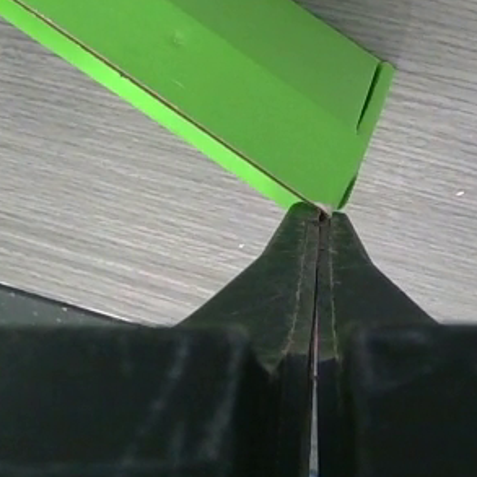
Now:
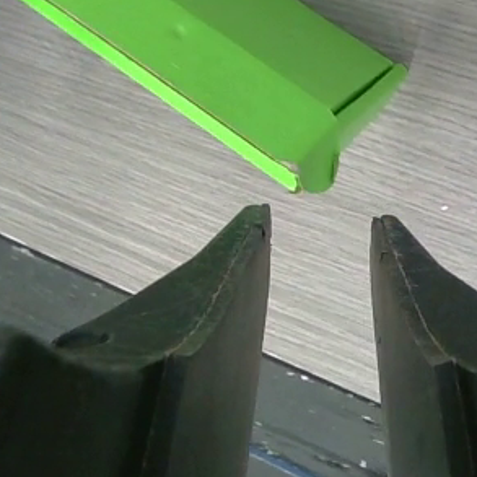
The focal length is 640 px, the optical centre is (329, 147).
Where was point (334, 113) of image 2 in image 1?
moved
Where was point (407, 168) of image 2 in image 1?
[419, 154]
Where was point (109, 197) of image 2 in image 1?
[70, 213]
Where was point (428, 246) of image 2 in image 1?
[443, 234]
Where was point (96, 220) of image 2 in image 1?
[56, 239]
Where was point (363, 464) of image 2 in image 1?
hidden
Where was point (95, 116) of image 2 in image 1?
[45, 123]
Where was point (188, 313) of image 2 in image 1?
on the gripper
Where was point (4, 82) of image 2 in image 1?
out of view
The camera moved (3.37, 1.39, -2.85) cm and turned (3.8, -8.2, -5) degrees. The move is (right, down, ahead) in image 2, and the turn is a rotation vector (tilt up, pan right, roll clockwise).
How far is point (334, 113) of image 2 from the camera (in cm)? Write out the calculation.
Match in image 1: it moved, so can't triangulate
Depth by eye ~ 18.4 cm
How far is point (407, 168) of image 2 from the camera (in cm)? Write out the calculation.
Match in image 1: (419, 154)
Lens distortion: small
Without the rotation = (419, 154) rotated by (-3.8, 8.2, 5) degrees = (512, 210)
Parallax in x = 512 - 407 = 105 px
Pixels from centre = 512 - 329 = 183 px
Depth = (focal length * move right - pixels from centre * move ahead) / parallax = (640 * 3.37 - 183 * (-2.85)) / 105 = (2156.8 - (-521.55)) / 105 = 2678.35 / 105 = 25.5 cm
